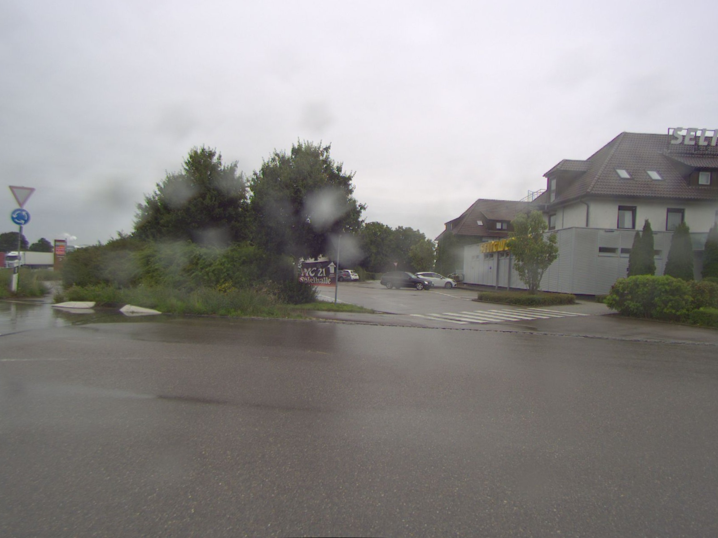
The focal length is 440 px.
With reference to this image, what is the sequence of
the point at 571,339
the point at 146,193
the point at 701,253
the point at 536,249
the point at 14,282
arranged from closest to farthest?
the point at 571,339, the point at 14,282, the point at 536,249, the point at 701,253, the point at 146,193

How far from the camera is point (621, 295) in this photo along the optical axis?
16.7 meters

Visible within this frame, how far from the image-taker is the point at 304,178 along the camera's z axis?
54.1 ft

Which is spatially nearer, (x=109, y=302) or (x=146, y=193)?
(x=109, y=302)

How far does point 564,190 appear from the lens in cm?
3295

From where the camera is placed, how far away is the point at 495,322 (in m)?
12.8

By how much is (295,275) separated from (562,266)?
1612 centimetres

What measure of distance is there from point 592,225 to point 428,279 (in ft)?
44.0

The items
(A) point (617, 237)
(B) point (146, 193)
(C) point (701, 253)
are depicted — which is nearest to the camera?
(C) point (701, 253)

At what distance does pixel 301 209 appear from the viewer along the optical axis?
16139mm

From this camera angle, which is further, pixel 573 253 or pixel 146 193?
pixel 146 193

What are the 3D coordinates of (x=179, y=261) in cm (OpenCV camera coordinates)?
(-745, -31, 1797)

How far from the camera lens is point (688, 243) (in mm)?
22609

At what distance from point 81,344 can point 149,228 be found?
2275 cm

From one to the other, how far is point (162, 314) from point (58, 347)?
621cm

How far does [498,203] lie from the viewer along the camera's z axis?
66.5 meters

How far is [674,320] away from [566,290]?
6444 mm

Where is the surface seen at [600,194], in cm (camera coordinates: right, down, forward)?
(1590, -473, 3017)

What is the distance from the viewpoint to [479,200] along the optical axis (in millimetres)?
66651

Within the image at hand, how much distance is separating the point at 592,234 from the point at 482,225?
123 feet

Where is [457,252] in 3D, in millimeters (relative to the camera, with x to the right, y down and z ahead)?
(13264, -2138, 60946)

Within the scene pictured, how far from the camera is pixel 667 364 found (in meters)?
7.27

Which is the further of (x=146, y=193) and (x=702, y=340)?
(x=146, y=193)
